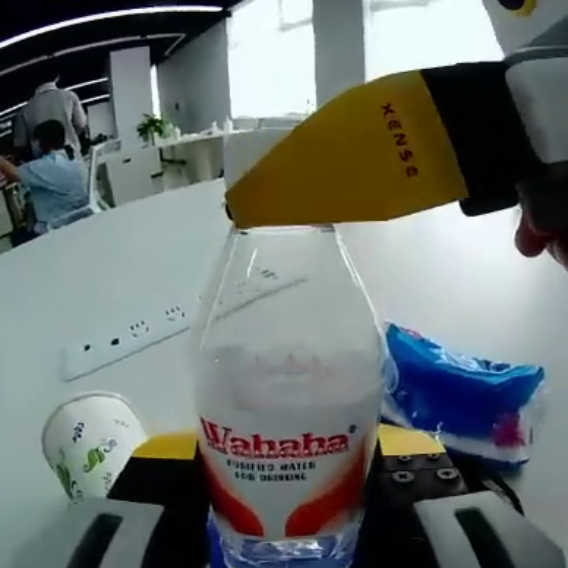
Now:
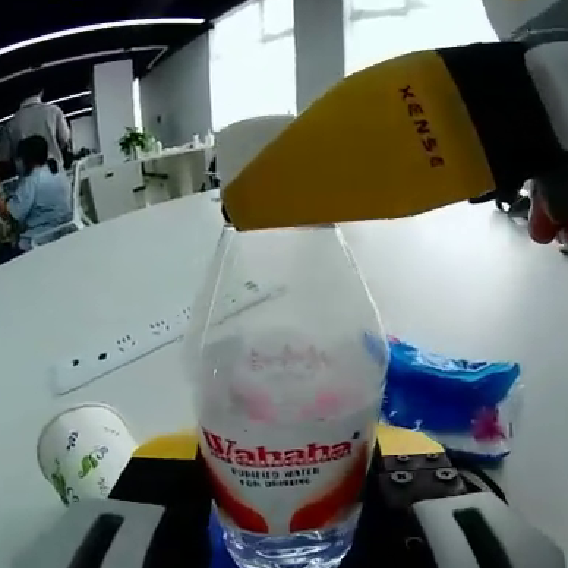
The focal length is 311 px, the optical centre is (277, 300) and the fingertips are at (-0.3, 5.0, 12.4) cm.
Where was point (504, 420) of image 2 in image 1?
[525, 426]
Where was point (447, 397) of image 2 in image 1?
[469, 399]
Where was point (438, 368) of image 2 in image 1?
[462, 367]
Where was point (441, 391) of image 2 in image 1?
[463, 392]
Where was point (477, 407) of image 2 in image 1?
[500, 411]
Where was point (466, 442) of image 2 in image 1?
[486, 448]
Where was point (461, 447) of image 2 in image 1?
[481, 452]
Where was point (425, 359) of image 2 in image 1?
[449, 358]
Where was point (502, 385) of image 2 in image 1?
[526, 389]
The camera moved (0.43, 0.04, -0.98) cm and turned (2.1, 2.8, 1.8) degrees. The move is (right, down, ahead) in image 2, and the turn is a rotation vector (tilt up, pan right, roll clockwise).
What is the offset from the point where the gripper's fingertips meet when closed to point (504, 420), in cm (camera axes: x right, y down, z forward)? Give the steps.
In image 1: (525, 426)
Lens distortion: too large to triangulate
Estimated depth ≈ 17.5 cm
Right of the camera ≈ 17.1 cm
Down from the camera ≈ 9.1 cm
Offset = (right, down, depth) - fingertips = (17.1, 9.1, 17.5) - (-0.3, 5.0, 12.4) = (17.4, 4.1, 5.1) cm
Between the fingers? no
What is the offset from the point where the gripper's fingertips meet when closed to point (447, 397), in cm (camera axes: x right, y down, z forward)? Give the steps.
In image 1: (469, 399)
Lens distortion: too large to triangulate
Estimated depth ≈ 18.3 cm
Right of the camera ≈ 11.7 cm
Down from the camera ≈ 6.7 cm
Offset = (right, down, depth) - fingertips = (11.7, 6.7, 18.3) - (-0.3, 5.0, 12.4) = (12.0, 1.7, 5.9) cm
Between the fingers? no
